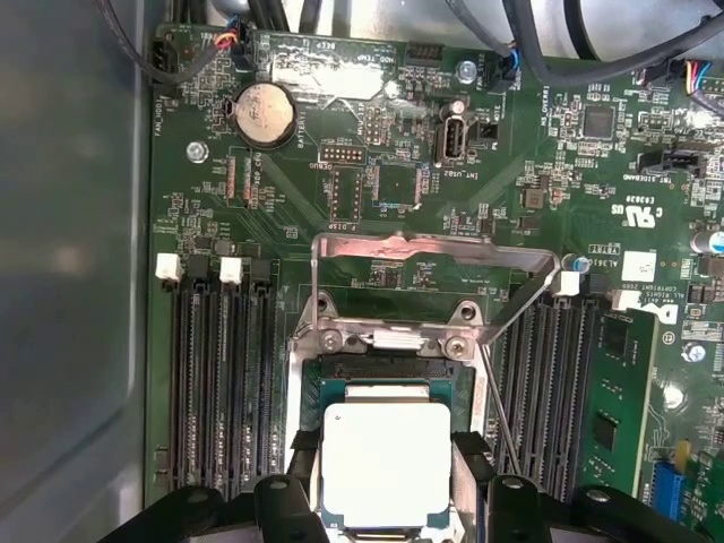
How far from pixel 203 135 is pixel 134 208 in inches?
1.40

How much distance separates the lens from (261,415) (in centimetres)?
17.0

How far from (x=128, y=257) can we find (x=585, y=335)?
17.0 cm

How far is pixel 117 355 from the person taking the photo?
15.0 cm

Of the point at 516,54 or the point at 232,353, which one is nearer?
the point at 516,54

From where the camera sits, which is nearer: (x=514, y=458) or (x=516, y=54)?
(x=516, y=54)

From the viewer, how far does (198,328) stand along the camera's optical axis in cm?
16.4

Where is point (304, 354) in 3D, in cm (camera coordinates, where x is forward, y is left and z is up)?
(16.7, 2.1, -2.9)

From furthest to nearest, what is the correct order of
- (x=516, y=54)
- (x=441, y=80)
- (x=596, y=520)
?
(x=441, y=80) → (x=516, y=54) → (x=596, y=520)

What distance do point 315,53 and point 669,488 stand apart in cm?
21.5

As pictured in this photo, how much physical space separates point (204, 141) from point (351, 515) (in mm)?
138

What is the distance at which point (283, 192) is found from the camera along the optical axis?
164mm

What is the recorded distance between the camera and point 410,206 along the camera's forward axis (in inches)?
6.58

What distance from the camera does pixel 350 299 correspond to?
16.9 cm

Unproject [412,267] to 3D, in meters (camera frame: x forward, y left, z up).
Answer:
(0.169, -0.019, 0.004)

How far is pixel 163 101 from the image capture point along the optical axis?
15.8 cm

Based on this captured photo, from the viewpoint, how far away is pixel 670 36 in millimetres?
180

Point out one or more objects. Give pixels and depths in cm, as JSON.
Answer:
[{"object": "cpu", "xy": [387, 460], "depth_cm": 14.2}, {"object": "open socket", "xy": [385, 339], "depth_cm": 16.4}]
